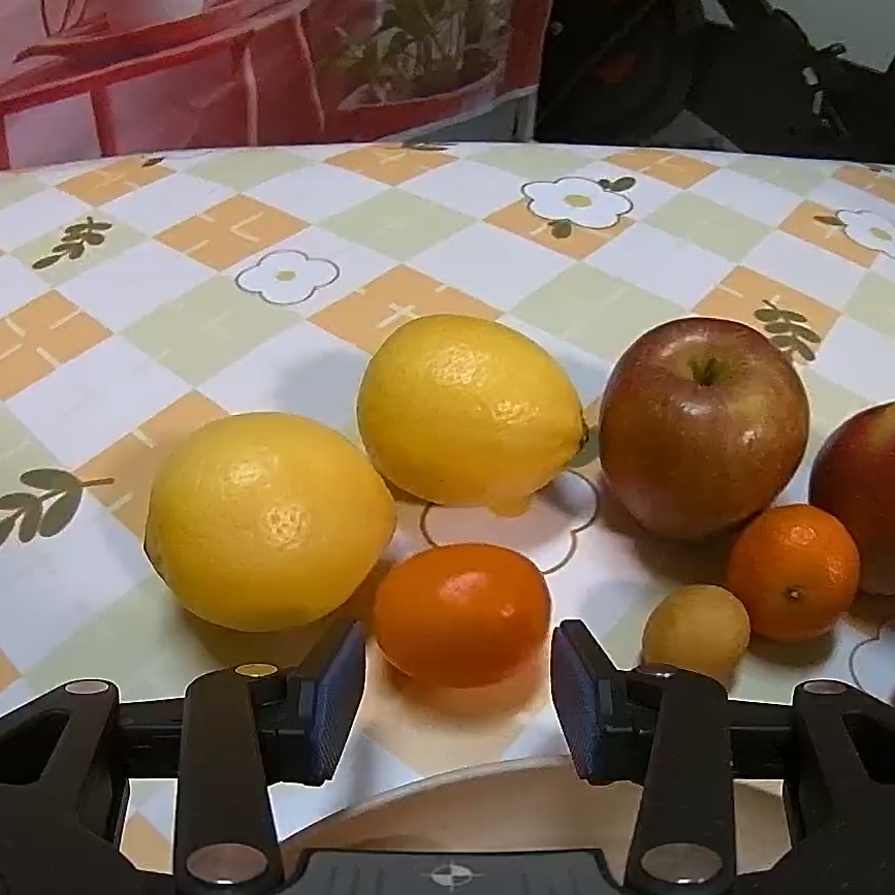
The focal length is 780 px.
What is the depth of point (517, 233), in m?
0.350
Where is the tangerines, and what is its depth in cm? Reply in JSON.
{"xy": [459, 612], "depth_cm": 15.3}
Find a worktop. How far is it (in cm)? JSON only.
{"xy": [57, 336], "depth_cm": 28.7}
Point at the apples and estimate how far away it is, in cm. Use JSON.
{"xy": [706, 425], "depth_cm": 19.4}
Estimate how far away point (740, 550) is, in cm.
19.7
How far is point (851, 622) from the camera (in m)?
0.209
